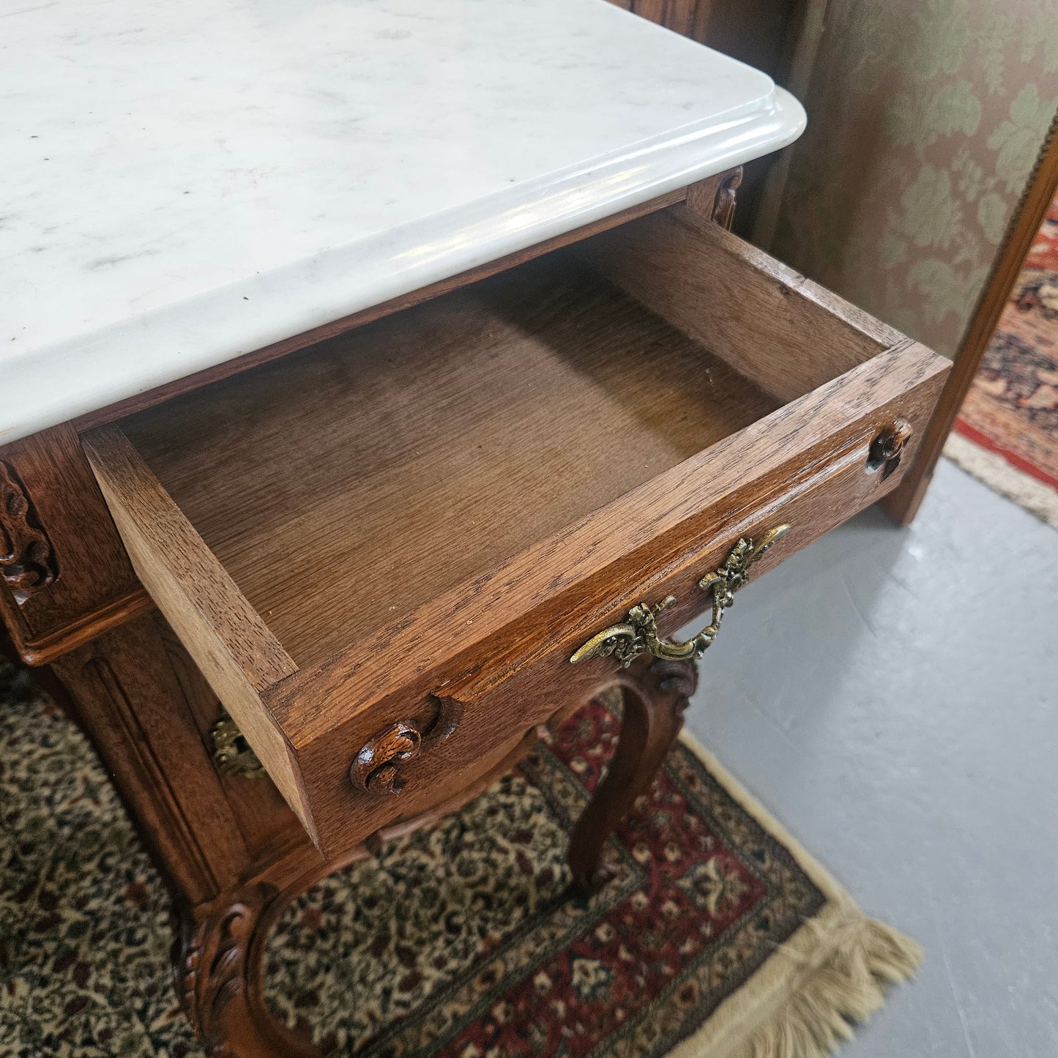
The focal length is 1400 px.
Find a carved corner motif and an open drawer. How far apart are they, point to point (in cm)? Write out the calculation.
Carved corner motif: pixel (725, 200), depth: about 90.8 cm
Open drawer: pixel (495, 497), depth: about 80.9 cm
Gap across the image: about 24.4 cm
Depth gap = 90.8 - 80.9 = 9.9 cm
Distance = sqrt(gap across the image^2 + depth gap^2) = sqrt(24.4^2 + 9.9^2) = 26.3 cm
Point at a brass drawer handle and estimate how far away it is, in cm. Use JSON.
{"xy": [646, 613], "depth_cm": 72.5}
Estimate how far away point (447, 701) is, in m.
0.657
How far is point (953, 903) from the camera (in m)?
1.213
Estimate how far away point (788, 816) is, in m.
1.277
